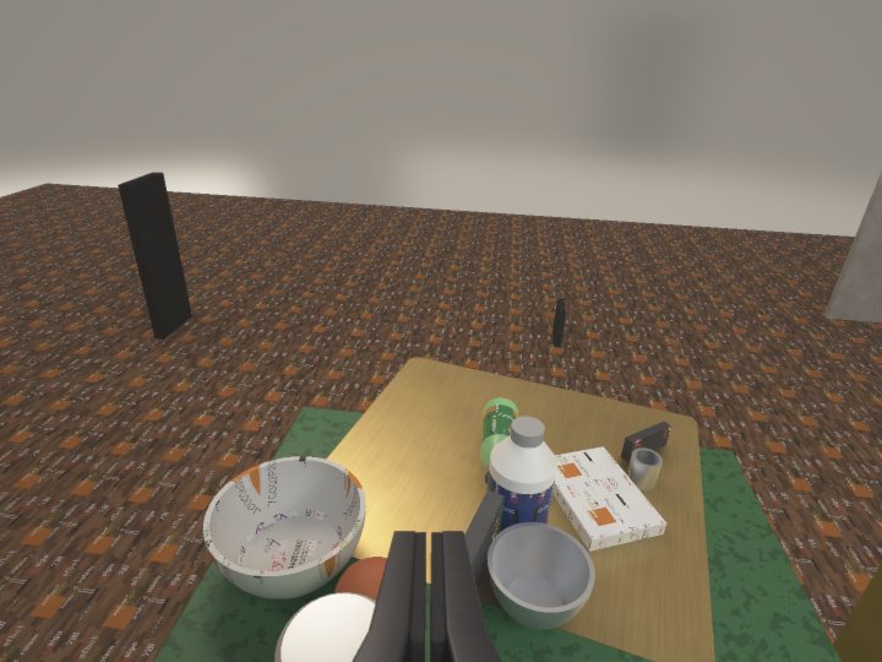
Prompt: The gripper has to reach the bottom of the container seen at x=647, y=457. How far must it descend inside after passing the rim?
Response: around 0.03 metres

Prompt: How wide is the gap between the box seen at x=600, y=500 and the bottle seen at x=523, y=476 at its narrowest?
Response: around 0.03 metres

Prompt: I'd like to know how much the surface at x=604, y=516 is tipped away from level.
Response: around 0°

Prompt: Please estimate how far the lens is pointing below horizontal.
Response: around 28°

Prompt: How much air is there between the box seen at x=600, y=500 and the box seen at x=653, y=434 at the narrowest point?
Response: around 0.02 metres

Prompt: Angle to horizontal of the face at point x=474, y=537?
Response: around 1°

